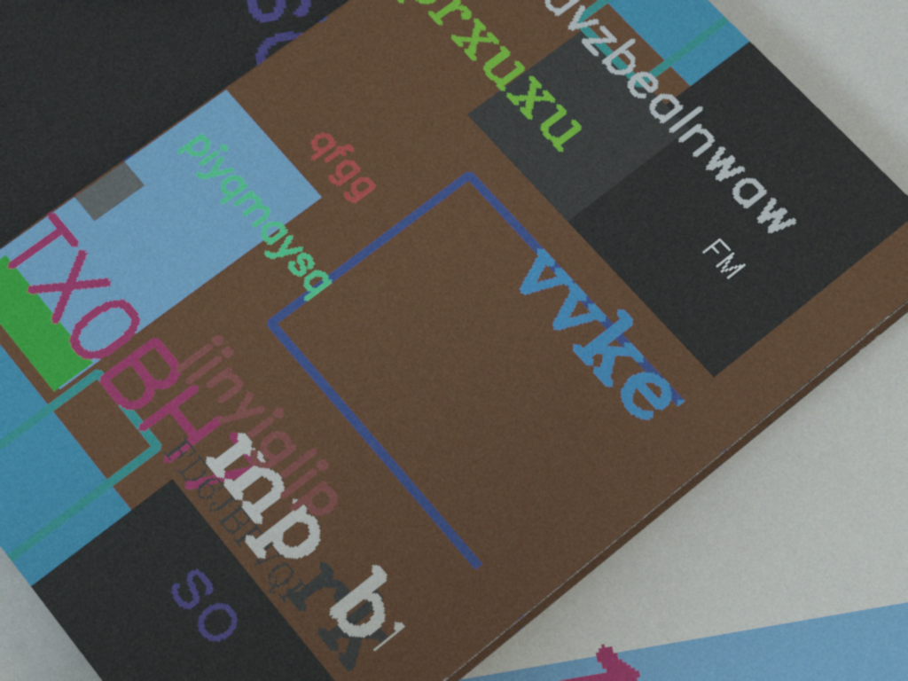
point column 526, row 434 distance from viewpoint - 15.1 inches
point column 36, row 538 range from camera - 14.9 inches
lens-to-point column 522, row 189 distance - 15.9 inches
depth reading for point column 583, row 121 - 16.2 inches
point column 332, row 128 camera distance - 16.2 inches
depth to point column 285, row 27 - 17.1 inches
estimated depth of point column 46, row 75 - 16.9 inches
